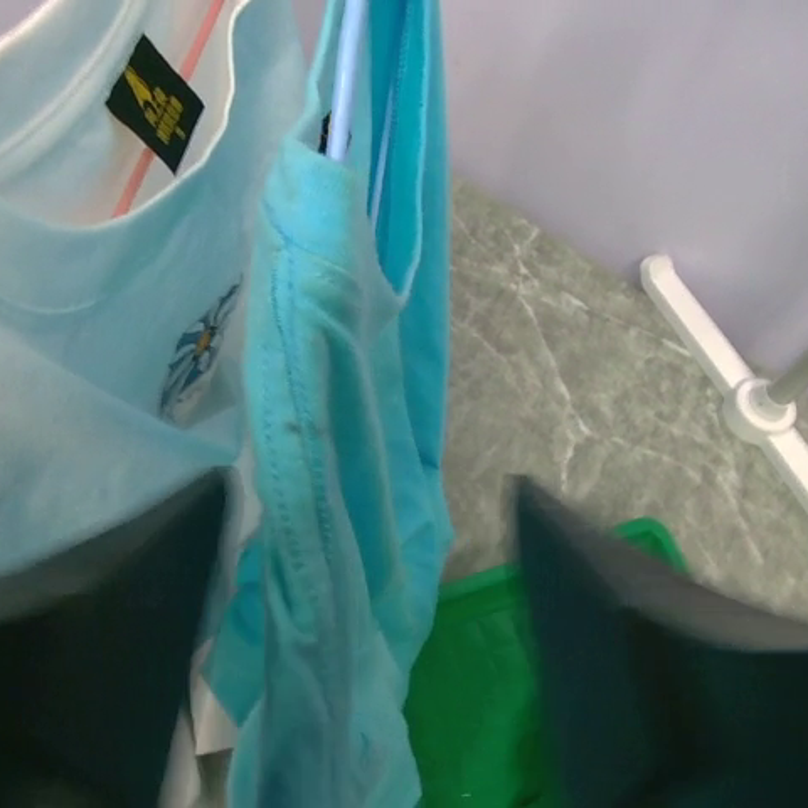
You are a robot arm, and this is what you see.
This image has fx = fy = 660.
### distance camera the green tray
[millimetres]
Approximately 464 mm.

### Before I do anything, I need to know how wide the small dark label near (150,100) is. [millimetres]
Best guess: 31 mm.

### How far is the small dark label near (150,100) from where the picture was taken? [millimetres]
221 mm or so.

